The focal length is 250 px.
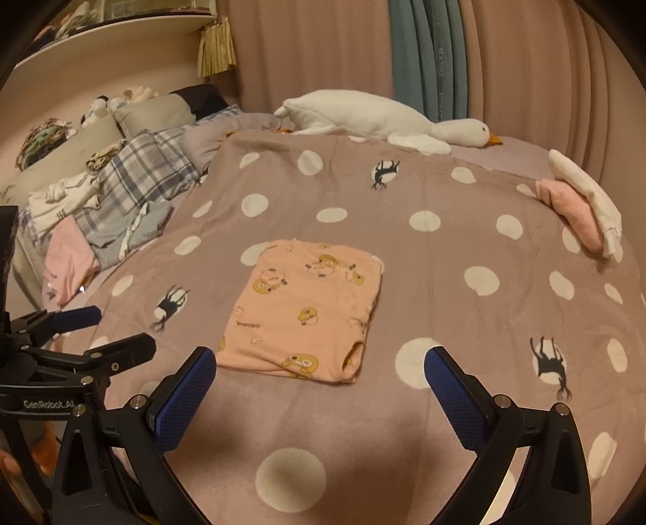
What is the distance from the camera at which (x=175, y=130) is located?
2.752ft

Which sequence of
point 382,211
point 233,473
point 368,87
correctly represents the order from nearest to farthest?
point 233,473 → point 382,211 → point 368,87

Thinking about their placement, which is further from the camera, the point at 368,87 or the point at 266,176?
the point at 368,87

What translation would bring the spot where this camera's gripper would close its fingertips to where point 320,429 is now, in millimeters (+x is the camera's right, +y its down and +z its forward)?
(-3, 113, 86)

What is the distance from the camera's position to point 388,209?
0.52 metres

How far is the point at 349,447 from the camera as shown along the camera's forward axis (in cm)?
19.7

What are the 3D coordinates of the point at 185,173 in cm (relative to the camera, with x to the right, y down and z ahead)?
(-54.4, -42.0, 82.6)

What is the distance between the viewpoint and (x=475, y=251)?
39.3 cm

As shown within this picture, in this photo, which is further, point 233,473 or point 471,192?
point 471,192

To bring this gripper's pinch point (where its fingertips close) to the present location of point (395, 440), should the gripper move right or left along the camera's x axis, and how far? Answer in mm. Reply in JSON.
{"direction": "right", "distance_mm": 70}

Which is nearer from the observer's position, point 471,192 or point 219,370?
point 219,370

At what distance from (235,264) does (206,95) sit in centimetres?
129.9

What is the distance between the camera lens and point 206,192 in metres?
0.66

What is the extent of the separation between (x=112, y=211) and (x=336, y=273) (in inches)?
29.93

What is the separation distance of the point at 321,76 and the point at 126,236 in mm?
1238

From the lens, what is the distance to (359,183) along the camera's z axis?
572 mm

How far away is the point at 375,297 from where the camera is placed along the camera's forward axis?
12.27 inches

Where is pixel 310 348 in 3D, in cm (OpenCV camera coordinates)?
(-1.2, 7.6, 26.4)

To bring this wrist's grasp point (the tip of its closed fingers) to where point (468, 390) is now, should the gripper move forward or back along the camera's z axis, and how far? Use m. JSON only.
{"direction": "back", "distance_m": 0.059}

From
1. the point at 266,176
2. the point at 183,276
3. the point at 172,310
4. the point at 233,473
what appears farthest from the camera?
the point at 266,176

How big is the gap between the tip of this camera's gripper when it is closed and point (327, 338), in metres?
0.14

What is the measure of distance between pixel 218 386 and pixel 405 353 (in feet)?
0.73

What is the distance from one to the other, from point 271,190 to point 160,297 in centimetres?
36.5

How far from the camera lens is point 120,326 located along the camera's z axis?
0.34 meters

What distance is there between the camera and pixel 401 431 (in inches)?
7.95

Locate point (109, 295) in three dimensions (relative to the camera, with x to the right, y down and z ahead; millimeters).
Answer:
(-469, 38, 400)

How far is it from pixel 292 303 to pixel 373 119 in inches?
24.24
